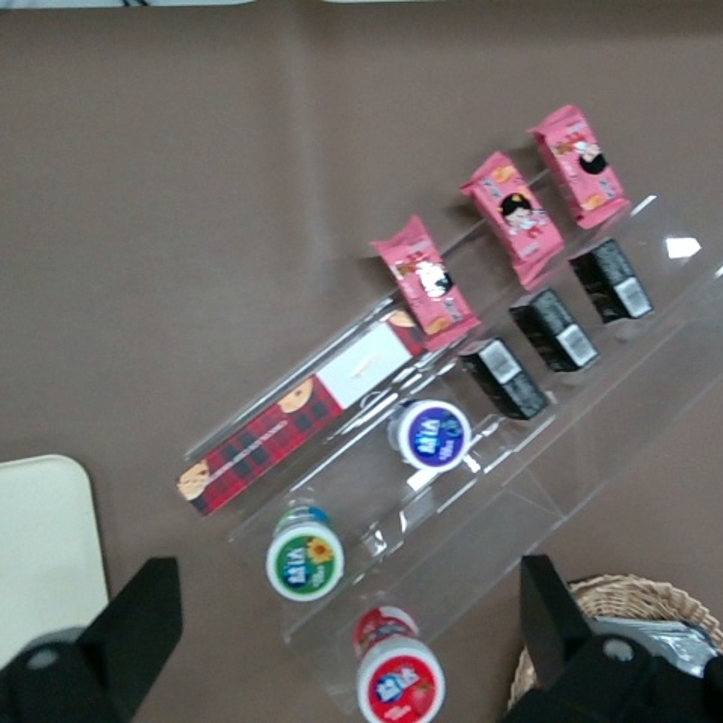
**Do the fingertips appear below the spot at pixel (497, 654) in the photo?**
No.

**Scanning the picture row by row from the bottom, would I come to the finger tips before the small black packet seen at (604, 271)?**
Yes.

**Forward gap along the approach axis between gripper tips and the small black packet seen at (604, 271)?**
Ignoring sideways offset, the small black packet seen at (604, 271) is ahead of the fingertips along the tool axis by 35.7 cm.

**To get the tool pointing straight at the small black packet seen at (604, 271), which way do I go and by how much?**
Aiming the tool tip at the small black packet seen at (604, 271) without moving forward requires 19.0 cm to the right and 8.6 cm up.

